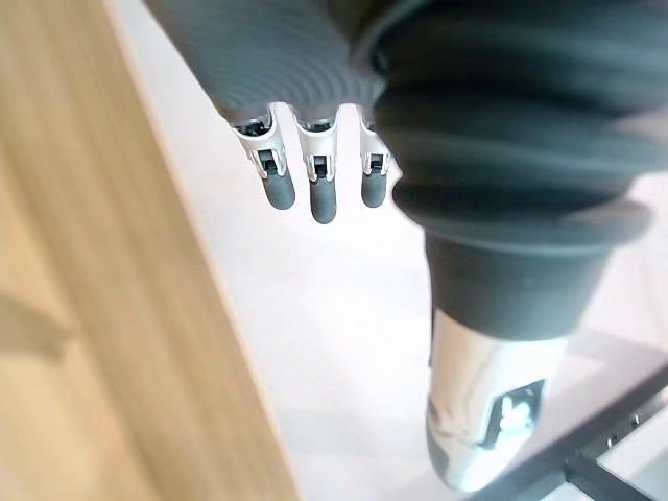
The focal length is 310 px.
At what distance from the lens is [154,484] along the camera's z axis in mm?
155

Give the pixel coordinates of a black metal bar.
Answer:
(587, 443)

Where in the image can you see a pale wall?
[314, 365]

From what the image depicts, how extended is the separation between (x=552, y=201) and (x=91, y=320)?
7.15 inches

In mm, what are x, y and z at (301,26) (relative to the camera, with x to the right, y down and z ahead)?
(-7, -36, 49)

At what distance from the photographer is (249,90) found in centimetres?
6.9

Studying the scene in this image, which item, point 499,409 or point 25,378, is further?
point 25,378

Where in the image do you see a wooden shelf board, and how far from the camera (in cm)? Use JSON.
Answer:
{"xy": [77, 312], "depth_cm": 14.3}

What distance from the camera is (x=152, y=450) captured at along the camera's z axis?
15.5 centimetres

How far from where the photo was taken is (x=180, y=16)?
1.89 inches

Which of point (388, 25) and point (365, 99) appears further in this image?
point (365, 99)

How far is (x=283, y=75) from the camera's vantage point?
0.06 meters

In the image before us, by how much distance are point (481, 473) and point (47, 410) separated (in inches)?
6.31

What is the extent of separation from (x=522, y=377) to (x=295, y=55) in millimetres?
72

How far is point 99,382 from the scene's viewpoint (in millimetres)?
146

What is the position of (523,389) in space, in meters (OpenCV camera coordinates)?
(0.036, 0.026, 0.062)

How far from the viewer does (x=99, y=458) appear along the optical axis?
137 mm

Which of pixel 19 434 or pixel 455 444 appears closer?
pixel 455 444

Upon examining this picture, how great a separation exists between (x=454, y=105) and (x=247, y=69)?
42mm

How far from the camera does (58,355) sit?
0.434 feet
